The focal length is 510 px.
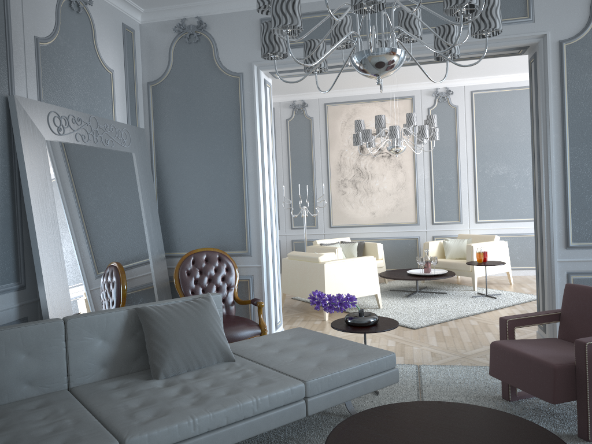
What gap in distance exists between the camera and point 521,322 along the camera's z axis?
281 cm

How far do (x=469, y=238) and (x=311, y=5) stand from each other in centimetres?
407

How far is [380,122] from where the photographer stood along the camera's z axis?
5594 millimetres

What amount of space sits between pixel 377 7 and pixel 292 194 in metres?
5.96

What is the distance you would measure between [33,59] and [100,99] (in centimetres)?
67

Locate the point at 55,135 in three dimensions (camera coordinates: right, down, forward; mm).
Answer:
(-1418, -457, 3026)

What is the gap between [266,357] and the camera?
8.54 ft

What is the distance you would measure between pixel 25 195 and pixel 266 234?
5.88 feet

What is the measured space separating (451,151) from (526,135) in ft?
3.29

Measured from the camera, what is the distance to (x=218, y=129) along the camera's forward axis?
13.4 feet

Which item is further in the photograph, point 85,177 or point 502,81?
point 502,81

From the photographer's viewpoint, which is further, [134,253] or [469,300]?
[469,300]

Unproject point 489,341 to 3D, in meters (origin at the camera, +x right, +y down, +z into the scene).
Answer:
(1.51, 1.00, 3.99)

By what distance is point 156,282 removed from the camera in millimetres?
3918

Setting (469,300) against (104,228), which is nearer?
(104,228)

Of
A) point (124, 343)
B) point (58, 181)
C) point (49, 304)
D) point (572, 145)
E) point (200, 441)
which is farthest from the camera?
point (572, 145)

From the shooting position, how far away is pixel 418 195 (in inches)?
288

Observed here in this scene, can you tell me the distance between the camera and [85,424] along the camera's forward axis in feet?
6.19

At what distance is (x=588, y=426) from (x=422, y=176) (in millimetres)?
5222

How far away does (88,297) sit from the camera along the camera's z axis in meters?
3.11

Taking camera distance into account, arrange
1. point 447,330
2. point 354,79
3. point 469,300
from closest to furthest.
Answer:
point 447,330, point 469,300, point 354,79

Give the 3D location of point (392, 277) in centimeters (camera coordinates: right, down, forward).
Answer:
(111, 74, 589)

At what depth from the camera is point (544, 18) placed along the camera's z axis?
3.55 metres
